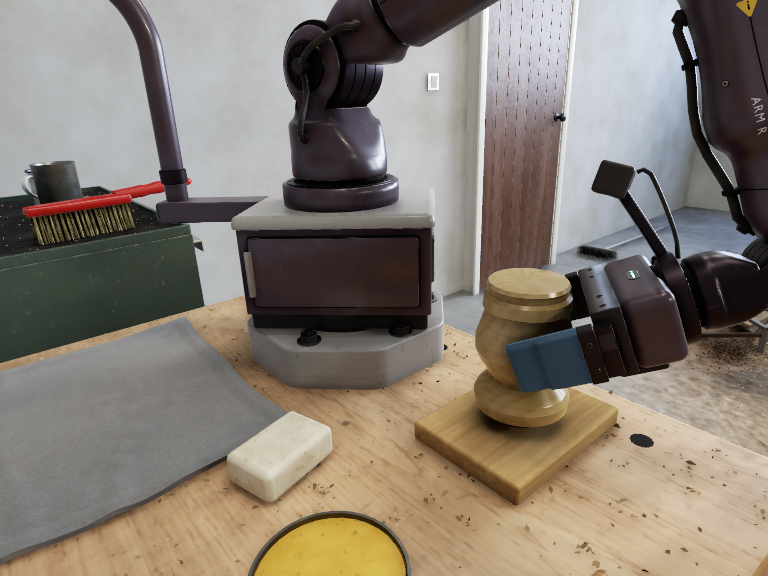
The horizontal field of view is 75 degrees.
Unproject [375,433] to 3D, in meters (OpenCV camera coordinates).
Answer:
(-0.008, 0.132, 0.452)

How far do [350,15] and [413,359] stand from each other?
0.341 meters

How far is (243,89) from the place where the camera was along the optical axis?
2.008 meters

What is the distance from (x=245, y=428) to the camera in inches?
18.09

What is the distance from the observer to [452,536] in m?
0.343

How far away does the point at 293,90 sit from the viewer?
50.8 cm

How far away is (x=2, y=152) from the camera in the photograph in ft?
5.160

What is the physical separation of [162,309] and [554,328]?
2.362 ft

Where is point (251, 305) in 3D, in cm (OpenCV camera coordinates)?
(-14.4, 1.9, 54.3)

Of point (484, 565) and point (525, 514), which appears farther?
point (525, 514)

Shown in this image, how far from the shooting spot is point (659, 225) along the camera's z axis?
4590 mm

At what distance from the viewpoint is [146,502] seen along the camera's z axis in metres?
0.380

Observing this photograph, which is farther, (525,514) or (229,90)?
(229,90)

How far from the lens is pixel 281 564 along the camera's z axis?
297mm

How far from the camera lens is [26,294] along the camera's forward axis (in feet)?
2.437

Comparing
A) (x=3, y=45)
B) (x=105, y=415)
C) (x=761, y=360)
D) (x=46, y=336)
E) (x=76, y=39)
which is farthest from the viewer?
(x=761, y=360)

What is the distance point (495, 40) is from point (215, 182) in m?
1.719

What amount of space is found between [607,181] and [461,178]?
2.680m

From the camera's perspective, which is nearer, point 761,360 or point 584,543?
point 584,543

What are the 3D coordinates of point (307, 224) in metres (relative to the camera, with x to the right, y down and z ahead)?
(-0.077, -0.064, 0.501)

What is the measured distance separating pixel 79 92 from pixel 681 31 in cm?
185.8

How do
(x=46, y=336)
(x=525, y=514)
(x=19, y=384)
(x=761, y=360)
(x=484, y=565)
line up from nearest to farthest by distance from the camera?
(x=484, y=565), (x=525, y=514), (x=19, y=384), (x=46, y=336), (x=761, y=360)

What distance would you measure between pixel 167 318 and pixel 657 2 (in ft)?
15.157
